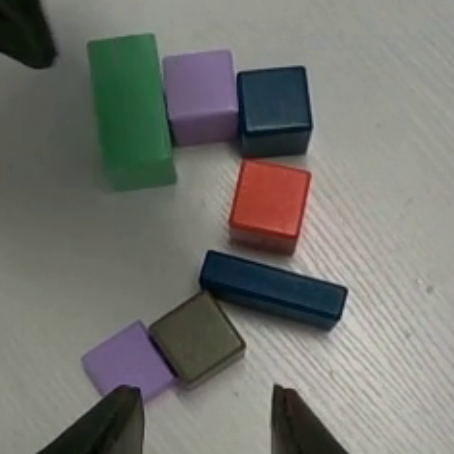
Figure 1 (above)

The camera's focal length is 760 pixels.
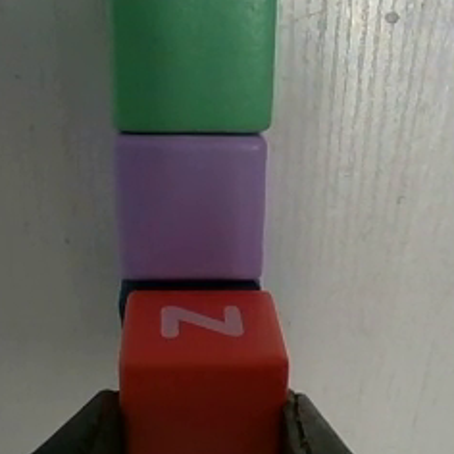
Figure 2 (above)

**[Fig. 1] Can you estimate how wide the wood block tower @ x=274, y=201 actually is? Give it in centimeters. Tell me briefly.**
The wood block tower @ x=274, y=201 is roughly 2.9cm across.

